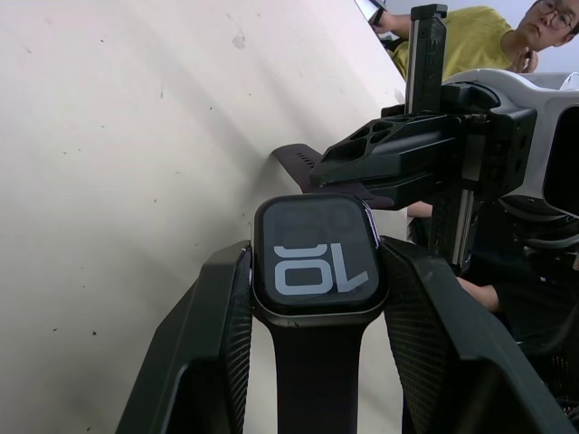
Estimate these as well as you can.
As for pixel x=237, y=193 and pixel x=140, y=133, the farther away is pixel x=237, y=193.
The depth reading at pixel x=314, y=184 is 0.129 m.
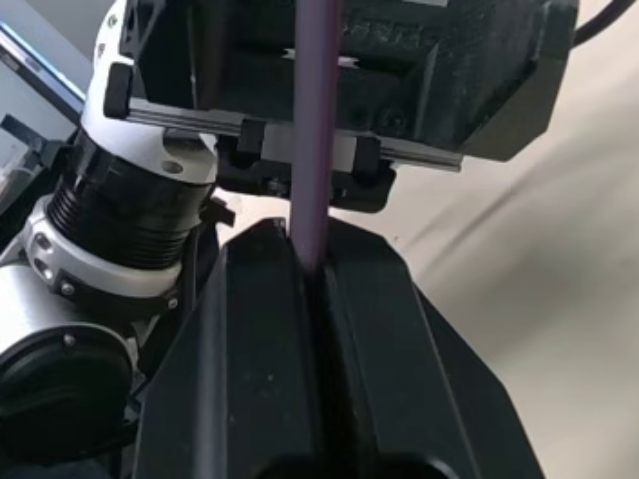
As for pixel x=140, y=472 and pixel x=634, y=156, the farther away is pixel x=634, y=156.
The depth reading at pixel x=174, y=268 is 0.297 m.
